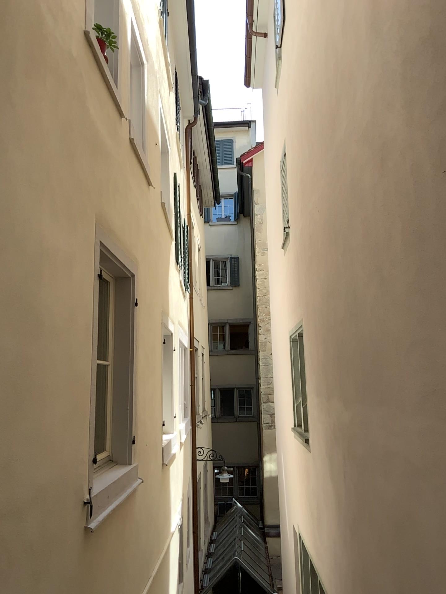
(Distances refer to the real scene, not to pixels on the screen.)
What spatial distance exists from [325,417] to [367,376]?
1537 millimetres

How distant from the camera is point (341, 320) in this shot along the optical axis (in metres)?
3.56

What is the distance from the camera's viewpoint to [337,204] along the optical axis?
3590mm

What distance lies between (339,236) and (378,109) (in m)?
1.15

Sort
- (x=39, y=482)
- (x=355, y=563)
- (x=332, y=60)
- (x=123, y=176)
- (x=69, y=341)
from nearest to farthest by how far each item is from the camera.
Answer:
(x=39, y=482), (x=69, y=341), (x=355, y=563), (x=332, y=60), (x=123, y=176)

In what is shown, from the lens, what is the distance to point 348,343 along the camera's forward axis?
3371 millimetres

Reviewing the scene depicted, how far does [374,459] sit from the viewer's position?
284 centimetres

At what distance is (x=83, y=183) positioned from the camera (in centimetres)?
286

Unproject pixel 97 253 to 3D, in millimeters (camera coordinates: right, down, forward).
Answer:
(-842, -283, 3307)

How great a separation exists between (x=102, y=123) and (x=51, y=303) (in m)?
1.48

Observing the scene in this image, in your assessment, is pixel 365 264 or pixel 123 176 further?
pixel 123 176

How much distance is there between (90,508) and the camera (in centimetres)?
294

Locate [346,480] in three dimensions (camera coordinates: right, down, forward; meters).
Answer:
(0.88, 1.33, 3.57)

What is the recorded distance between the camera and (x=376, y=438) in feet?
9.12

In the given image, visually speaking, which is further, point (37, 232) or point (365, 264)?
point (365, 264)

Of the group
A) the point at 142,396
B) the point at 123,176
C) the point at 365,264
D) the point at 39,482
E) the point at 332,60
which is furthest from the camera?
the point at 142,396

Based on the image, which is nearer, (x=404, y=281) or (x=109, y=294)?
(x=404, y=281)

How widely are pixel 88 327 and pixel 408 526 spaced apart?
1.98m

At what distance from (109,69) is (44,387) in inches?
90.5

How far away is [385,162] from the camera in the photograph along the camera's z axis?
243cm

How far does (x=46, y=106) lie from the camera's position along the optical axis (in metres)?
2.28

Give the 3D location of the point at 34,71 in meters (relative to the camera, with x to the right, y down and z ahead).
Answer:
(-0.82, -0.96, 2.14)

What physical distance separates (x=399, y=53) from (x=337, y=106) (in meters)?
1.29
